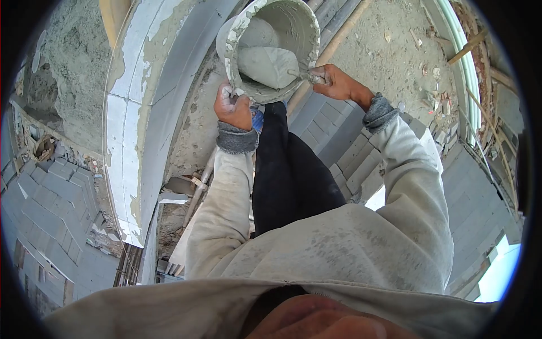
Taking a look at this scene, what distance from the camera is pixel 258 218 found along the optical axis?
0.513 meters

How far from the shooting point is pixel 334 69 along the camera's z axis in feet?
0.975

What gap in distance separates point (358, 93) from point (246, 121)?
0.237 metres

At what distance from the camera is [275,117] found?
0.744 meters

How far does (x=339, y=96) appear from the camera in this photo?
31.0 cm

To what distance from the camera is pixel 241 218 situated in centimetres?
35.5

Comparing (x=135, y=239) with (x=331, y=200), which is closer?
(x=331, y=200)

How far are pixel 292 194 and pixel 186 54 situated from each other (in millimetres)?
540

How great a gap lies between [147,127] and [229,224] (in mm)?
319

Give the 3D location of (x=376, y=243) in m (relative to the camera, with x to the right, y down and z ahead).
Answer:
(0.158, 0.097, 0.195)

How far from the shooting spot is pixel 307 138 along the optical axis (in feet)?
3.577

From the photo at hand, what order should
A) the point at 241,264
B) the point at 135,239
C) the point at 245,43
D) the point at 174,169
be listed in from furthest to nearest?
the point at 174,169 > the point at 135,239 > the point at 245,43 > the point at 241,264

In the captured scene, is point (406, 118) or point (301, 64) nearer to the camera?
point (301, 64)

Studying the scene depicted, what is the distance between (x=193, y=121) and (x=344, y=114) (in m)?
0.993

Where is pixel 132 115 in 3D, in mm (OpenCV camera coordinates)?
(-334, -149, 323)

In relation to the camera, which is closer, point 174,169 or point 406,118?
point 406,118

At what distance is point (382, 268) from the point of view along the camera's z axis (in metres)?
0.159

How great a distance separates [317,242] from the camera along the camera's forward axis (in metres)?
0.226

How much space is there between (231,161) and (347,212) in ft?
0.793

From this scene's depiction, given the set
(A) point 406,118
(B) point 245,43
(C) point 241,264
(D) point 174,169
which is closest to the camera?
(C) point 241,264

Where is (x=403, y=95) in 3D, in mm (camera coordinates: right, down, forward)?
(1477, -839, 1265)

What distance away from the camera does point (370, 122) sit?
0.304 meters

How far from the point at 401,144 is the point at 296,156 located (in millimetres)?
377
